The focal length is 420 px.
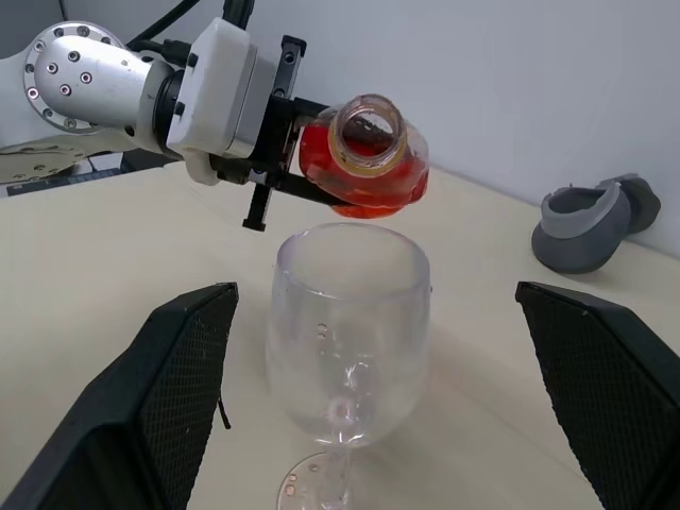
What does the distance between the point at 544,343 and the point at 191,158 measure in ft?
0.590

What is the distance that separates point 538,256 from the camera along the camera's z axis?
1.674ft

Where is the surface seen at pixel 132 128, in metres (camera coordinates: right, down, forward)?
(-0.112, -0.072, 0.227)

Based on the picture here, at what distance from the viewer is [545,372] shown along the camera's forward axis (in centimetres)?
9.1

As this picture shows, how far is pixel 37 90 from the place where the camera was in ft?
0.702

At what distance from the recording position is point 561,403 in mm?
83

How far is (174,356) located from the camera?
0.067 m

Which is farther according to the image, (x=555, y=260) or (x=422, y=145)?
(x=555, y=260)

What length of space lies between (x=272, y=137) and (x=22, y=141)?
0.462ft

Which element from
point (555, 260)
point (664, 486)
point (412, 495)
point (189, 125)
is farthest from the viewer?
point (555, 260)

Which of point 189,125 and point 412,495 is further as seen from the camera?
point 412,495

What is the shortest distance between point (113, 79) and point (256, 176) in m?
0.091

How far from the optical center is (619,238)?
45.8 centimetres

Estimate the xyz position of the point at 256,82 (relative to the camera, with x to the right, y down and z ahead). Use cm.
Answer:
(-3.2, -7.2, 17.0)

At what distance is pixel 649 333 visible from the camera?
7.0cm

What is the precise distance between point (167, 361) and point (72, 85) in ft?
0.699

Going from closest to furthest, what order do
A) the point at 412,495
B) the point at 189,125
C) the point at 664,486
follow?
1. the point at 664,486
2. the point at 189,125
3. the point at 412,495

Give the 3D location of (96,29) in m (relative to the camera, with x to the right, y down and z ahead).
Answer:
(-0.126, -0.121, 0.215)

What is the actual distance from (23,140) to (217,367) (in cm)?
21.8

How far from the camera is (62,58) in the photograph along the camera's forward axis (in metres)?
0.210

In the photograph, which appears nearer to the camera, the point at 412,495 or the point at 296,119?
the point at 296,119

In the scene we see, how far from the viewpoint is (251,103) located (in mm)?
175
